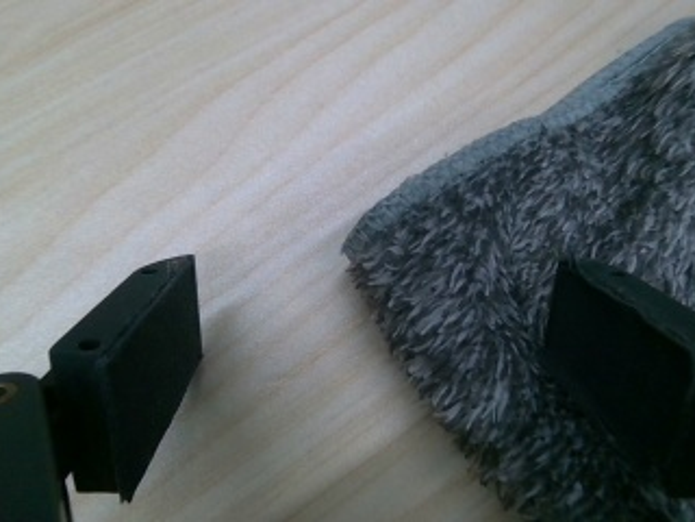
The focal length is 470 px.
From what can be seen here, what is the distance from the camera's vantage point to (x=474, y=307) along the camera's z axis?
9.0cm

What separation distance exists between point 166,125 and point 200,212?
0.029m

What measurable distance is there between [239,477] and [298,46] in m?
0.115

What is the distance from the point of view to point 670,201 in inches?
4.04

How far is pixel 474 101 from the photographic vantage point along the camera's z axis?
0.131 metres

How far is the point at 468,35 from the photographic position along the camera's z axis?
14.0cm

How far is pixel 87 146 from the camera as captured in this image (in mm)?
121

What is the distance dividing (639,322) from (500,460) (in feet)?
0.106

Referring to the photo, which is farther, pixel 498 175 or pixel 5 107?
pixel 5 107

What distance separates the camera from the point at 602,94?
0.114m

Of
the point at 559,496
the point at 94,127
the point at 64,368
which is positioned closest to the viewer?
the point at 64,368

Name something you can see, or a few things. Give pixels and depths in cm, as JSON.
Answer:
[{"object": "towel", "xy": [567, 205], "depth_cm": 10.2}]

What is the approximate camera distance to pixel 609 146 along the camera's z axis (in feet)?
0.352

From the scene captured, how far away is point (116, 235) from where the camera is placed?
0.113m

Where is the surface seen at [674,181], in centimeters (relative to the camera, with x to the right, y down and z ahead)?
(7.1, -1.7, 10.4)

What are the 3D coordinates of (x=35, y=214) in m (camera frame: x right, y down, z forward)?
(-0.078, -0.012, 0.114)

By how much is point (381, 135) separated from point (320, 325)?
5.4 cm

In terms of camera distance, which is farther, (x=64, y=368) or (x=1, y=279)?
(x=1, y=279)
